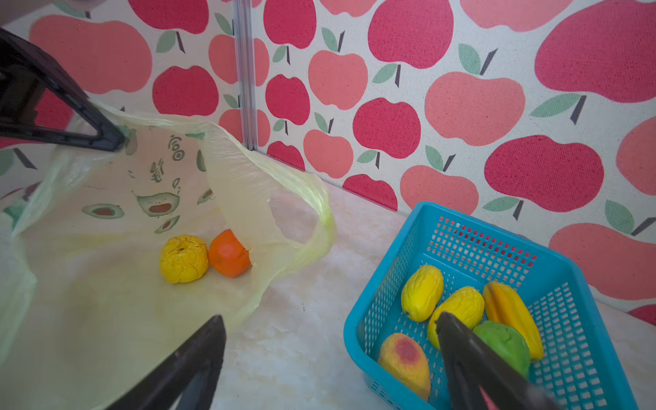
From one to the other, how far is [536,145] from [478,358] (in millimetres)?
554

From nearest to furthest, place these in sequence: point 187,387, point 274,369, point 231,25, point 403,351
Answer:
point 187,387 → point 403,351 → point 274,369 → point 231,25

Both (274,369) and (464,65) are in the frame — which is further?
(464,65)

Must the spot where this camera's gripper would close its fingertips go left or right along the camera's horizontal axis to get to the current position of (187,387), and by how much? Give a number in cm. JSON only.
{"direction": "left", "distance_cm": 5.0}

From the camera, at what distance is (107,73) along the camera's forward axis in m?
0.501

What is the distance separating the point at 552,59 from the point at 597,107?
4.27 inches

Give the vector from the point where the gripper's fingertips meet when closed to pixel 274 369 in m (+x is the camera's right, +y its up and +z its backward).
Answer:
(-0.072, -0.161, -0.208)

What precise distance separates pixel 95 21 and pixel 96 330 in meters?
0.544

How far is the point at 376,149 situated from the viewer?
0.645m

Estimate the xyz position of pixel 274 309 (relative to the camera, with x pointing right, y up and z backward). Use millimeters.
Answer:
(-88, -167, -372)

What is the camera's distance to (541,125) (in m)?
0.447

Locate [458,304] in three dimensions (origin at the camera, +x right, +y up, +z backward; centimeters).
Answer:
(20.0, -15.3, -35.4)

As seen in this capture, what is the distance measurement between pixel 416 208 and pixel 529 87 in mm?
303

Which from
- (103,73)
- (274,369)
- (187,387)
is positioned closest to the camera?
(187,387)

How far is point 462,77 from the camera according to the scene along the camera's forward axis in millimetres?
488

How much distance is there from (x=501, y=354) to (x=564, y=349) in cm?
9.5

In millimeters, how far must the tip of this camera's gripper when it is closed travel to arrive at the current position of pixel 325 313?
308

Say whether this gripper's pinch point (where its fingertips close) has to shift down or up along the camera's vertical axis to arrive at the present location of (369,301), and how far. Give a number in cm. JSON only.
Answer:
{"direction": "down", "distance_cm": 6.7}

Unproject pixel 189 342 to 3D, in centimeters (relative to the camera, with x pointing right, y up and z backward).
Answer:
(-4.9, -4.7, -8.1)

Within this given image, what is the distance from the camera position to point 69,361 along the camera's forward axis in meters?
0.282

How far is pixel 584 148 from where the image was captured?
1.386 ft

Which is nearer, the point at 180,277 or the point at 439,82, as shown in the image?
the point at 180,277

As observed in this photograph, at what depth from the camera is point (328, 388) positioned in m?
0.294

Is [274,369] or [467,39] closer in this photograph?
[274,369]

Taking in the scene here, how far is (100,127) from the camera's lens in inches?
7.21

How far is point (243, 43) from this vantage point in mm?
717

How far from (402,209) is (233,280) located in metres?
0.478
